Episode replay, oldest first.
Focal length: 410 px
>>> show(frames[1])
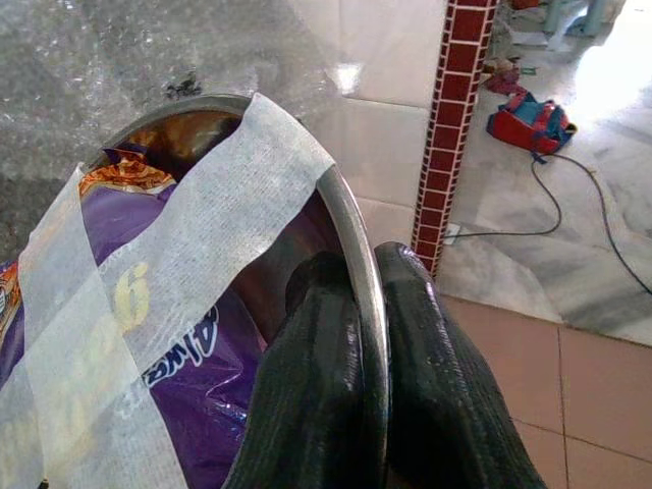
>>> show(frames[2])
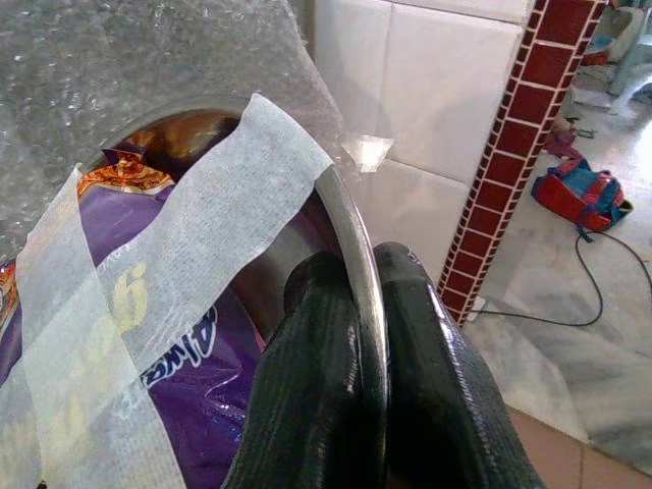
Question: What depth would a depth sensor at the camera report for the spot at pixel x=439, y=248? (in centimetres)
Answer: 75.1 cm

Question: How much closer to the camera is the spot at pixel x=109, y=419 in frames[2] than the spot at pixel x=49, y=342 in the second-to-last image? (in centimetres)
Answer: 2.4 cm

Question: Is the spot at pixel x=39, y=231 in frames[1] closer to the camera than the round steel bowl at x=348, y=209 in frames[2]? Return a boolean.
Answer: false

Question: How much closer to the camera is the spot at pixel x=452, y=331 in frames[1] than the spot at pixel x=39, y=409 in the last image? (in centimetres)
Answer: 4.7 cm

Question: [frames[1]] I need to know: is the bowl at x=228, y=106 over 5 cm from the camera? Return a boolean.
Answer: true

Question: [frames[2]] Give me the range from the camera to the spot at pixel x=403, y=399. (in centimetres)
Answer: 6.1 cm

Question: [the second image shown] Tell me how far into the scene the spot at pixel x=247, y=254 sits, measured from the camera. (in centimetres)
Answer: 8.9 cm

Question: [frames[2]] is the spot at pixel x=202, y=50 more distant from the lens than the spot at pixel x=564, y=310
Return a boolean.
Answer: false

